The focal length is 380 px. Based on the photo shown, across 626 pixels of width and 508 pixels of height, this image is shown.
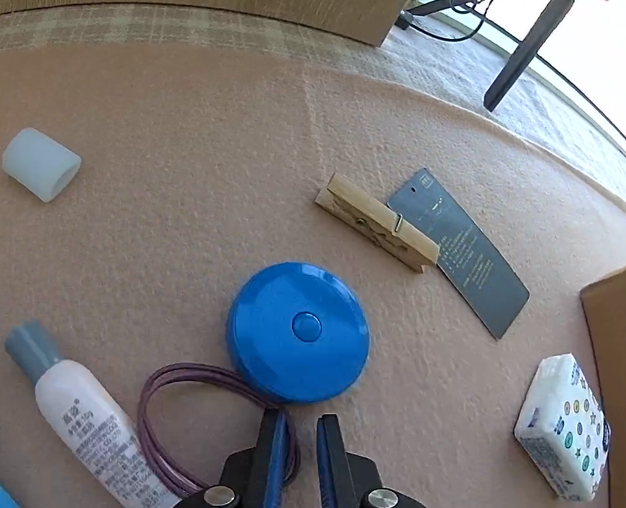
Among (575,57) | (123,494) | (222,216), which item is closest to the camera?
(123,494)

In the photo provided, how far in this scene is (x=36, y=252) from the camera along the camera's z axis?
4.31 inches

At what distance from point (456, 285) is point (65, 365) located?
0.559ft

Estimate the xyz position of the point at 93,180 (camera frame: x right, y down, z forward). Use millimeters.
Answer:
(-84, -32, 129)

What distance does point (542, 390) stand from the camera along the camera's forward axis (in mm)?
161

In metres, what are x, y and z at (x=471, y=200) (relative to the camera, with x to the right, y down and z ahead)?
(0.096, -0.035, 0.218)

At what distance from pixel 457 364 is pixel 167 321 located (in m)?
0.127

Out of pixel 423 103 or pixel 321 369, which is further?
pixel 423 103

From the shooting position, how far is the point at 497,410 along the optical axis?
161mm

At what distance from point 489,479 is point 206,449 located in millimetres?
133

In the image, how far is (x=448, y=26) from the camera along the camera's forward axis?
0.367 metres

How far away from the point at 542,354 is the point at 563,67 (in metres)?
0.533

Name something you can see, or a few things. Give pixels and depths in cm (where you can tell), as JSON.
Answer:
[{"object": "tape measure", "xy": [298, 327], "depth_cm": 12.2}, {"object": "band", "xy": [199, 371]}]

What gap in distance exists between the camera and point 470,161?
23.8 cm

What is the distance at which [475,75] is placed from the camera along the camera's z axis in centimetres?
32.8

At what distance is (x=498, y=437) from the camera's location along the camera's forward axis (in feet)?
0.510

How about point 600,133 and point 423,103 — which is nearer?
point 423,103

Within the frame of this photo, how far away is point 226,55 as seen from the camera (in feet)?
0.619
